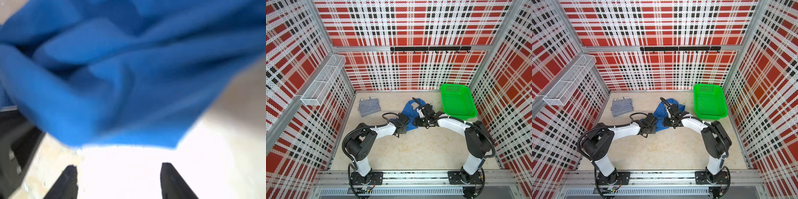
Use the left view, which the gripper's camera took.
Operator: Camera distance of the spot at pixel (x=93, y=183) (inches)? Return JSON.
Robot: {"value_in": 7.7}
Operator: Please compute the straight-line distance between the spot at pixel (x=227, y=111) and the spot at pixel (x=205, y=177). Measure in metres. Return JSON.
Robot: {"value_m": 0.055}
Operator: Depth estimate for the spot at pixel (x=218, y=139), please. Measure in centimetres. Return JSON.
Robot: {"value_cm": 14.5}
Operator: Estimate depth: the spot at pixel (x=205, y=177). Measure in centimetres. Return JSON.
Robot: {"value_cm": 15.3}
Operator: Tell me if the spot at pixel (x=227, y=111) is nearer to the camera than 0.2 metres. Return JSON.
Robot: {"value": true}
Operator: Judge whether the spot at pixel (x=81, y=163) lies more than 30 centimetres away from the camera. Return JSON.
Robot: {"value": false}
